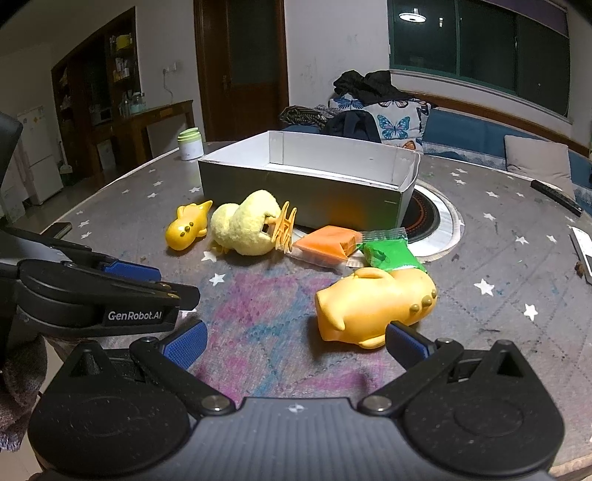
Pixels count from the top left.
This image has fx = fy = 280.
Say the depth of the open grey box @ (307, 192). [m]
0.304 m
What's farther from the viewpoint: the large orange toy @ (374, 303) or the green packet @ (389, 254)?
the green packet
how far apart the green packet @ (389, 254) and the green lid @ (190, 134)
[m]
0.590 m
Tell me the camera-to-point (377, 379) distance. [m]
0.170 m
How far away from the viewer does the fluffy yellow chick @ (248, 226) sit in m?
0.253 m
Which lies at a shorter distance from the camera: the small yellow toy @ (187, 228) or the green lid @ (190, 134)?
the small yellow toy
